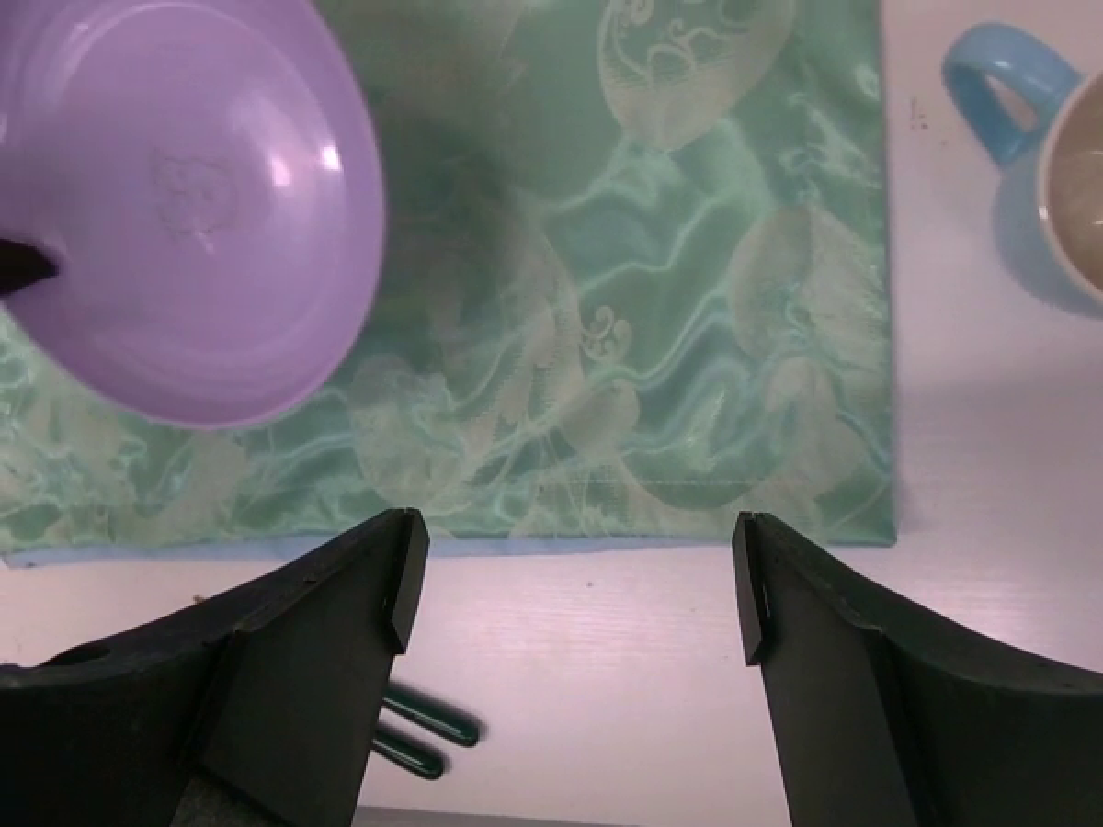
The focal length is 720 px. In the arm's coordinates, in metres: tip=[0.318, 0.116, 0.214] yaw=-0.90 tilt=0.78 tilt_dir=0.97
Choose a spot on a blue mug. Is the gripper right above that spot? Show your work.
Blue mug: pixel (1102, 177)
Going straight down, the gripper lands at: (711, 425)
Gap right in the picture ≈ 0.152 m
Gap up in the picture ≈ 0.103 m
Picture right, in the arm's axes = (cos(yaw), sin(yaw)) = (cos(-0.90), sin(-0.90)) = (0.622, -0.783)
Picture up, in the arm's axes = (-sin(yaw), cos(yaw)) = (0.783, 0.622)
Move = gap right * picture right + gap up * picture up = 0.152 * (0.622, -0.783) + 0.103 * (0.783, 0.622) = (0.175, -0.055) m
Goal = tip + move = (0.318, 0.116) + (0.175, -0.055) = (0.493, 0.061) m
Length of the move = sqrt(0.175^2 + (-0.055)^2) = 0.183 m
Lined up (within 0.02 m)? 0.183 >= 0.02, so no
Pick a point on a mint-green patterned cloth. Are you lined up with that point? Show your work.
Mint-green patterned cloth: pixel (699, 351)
Going straight down, the gripper lands at: (711, 425)
Gap right in the picture ≈ -0.005 m
Gap up in the picture ≈ 0.034 m
Picture right, in the arm's axes = (cos(yaw), sin(yaw)) = (cos(-0.90), sin(-0.90)) = (0.622, -0.783)
Picture up, in the arm's axes = (-sin(yaw), cos(yaw)) = (0.783, 0.622)
Move = gap right * picture right + gap up * picture up = -0.005 * (0.622, -0.783) + 0.034 * (0.783, 0.622) = (0.024, 0.025) m
Goal = tip + move = (0.318, 0.116) + (0.024, 0.025) = (0.342, 0.141) m
Length of the move = sqrt(0.024^2 + 0.025^2) = 0.035 m
Lined up (within 0.02 m)? 0.035 >= 0.02, so no
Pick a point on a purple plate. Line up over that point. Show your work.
Purple plate: pixel (184, 203)
Going straight down, the gripper lands at: (711, 425)
Gap right in the picture ≈ -0.213 m
Gap up in the picture ≈ 0.096 m
Picture right, in the arm's axes = (cos(yaw), sin(yaw)) = (cos(-0.90), sin(-0.90)) = (0.622, -0.783)
Picture up, in the arm's axes = (-sin(yaw), cos(yaw)) = (0.783, 0.622)
Move = gap right * picture right + gap up * picture up = -0.213 * (0.622, -0.783) + 0.096 * (0.783, 0.622) = (-0.057, 0.226) m
Goal = tip + move = (0.318, 0.116) + (-0.057, 0.226) = (0.261, 0.342) m
Length of the move = sqrt((-0.057)^2 + 0.226^2) = 0.233 m
Lined up before moving (within 0.02 m)? 0.233 >= 0.02, so no
